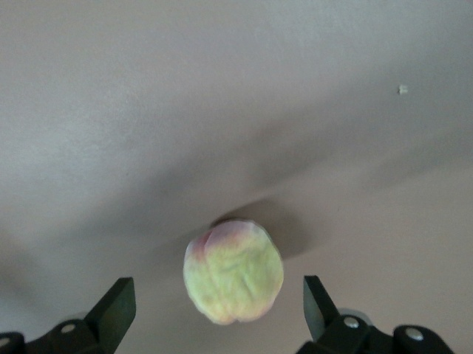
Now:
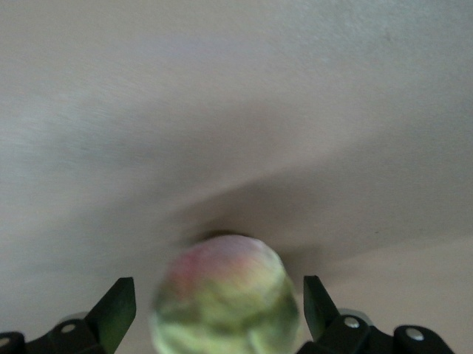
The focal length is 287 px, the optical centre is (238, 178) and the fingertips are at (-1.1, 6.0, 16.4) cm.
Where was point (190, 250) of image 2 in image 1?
[204, 233]
